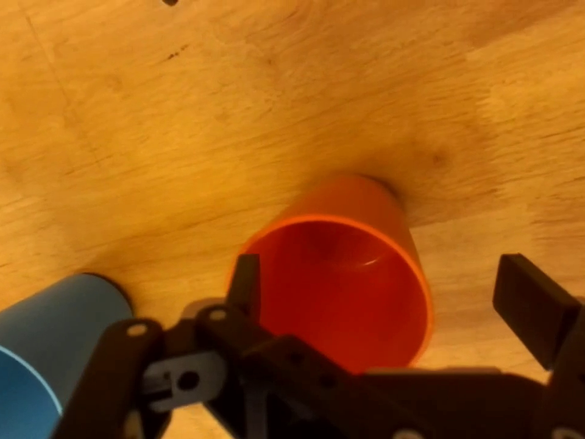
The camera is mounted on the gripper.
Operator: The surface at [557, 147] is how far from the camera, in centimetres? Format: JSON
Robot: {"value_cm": 20.1}
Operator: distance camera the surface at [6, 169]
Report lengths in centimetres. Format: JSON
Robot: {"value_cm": 27.8}
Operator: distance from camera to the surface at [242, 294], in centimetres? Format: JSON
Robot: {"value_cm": 12.7}
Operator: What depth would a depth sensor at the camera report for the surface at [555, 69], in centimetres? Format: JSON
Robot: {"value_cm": 19.0}
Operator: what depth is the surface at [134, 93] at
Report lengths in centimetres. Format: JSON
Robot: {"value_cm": 23.9}
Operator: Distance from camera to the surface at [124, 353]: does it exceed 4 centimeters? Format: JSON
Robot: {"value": true}
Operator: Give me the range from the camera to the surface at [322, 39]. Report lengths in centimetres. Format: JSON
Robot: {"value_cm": 20.7}
